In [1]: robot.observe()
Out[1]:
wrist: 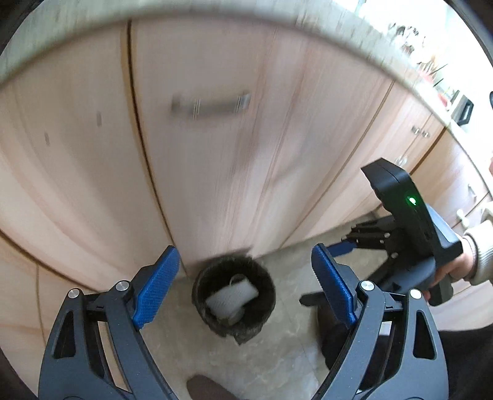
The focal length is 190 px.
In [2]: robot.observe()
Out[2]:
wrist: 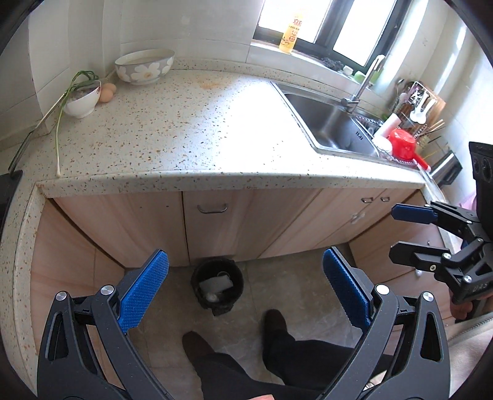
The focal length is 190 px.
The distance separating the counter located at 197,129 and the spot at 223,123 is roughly 6.4 cm.
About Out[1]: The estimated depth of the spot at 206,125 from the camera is 17.1 cm.
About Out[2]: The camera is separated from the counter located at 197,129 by 37.4 cm.
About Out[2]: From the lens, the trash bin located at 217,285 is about 77.1 cm away.
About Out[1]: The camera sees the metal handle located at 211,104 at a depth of 15.3 cm.
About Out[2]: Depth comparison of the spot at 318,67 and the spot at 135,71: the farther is the spot at 318,67.
